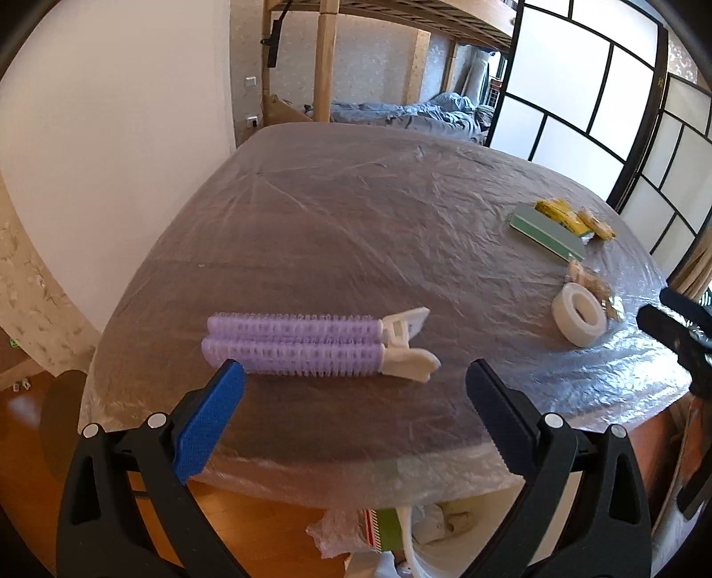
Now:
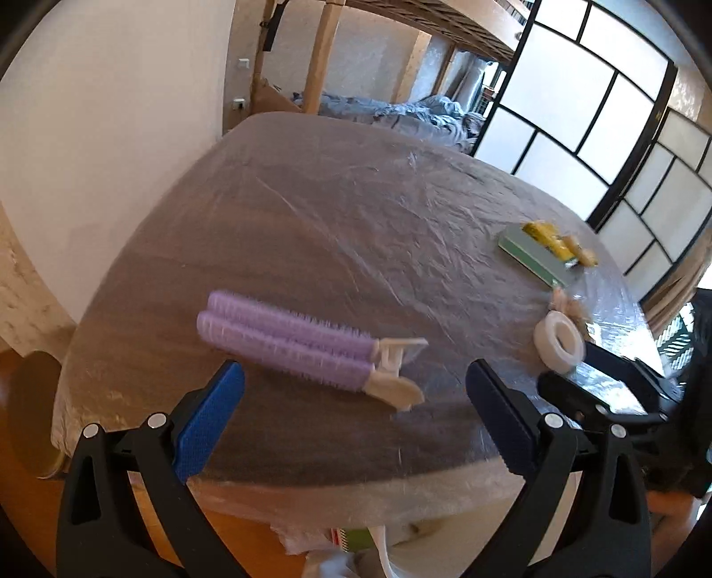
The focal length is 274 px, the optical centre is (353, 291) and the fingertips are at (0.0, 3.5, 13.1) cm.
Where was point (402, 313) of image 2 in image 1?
[411, 292]
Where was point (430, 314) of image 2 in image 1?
[440, 292]
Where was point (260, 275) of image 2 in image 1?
[271, 268]
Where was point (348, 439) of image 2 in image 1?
[358, 416]
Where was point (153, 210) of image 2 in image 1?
[171, 224]
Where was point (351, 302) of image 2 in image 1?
[359, 284]
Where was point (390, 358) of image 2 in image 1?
[397, 334]
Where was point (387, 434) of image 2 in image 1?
[398, 409]
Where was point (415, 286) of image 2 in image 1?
[424, 267]
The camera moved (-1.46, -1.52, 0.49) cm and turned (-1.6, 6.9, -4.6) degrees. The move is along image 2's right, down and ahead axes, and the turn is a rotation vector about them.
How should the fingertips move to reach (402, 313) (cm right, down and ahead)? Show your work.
Same point in image 1: (411, 292)
Lens distortion: small
Without the rotation = (411, 292) rotated by (1.6, -6.9, 4.6) degrees = (377, 288)
Shift in x = 377 - 402 = -25 px
Pixels from centre = 377 - 353 = 24 px
Depth = (focal length × move right - pixels from centre × move ahead) / shift = (274 × (-1.46) - 24 × 0.49) / (-25) = (-400.04 - 11.76) / (-25) = -411.8 / (-25) = 16.5 cm
Right of the camera = (x - centre x) × depth / focal length = (402 - 353) × 16.5 / 274 = 3.0 cm
Down from the camera = (y - centre y) × depth / focal length = (313 - 291) × 16.5 / 274 = 1.3 cm
From the fingertips = (right, down, depth) - fingertips = (3.0, 1.3, 16.5) - (0.0, 3.5, 13.1) = (3.0, -2.2, 3.4) cm
Would the fingertips close on that exact spot? no
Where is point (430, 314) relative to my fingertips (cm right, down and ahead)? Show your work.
Same point in image 1: (440, 292)
Lens distortion: small
Without the rotation = (440, 292) rotated by (1.6, -6.9, 4.6) degrees = (405, 290)
Shift in x = 405 - 430 = -25 px
Pixels from centre = 405 - 353 = 52 px
Depth = (focal length × move right - pixels from centre × move ahead) / shift = (274 × (-1.46) - 52 × 0.49) / (-25) = (-400.04 - 25.48) / (-25) = -425.52 / (-25) = 17.0 cm
Right of the camera = (x - centre x) × depth / focal length = (430 - 353) × 17.0 / 274 = 4.8 cm
Down from the camera = (y - centre y) × depth / focal length = (314 - 291) × 17.0 / 274 = 1.4 cm
From the fingertips = (right, down, depth) - fingertips = (4.8, 1.4, 17.0) - (0.0, 3.5, 13.1) = (4.8, -2.1, 3.9) cm
Would the fingertips close on that exact spot? no
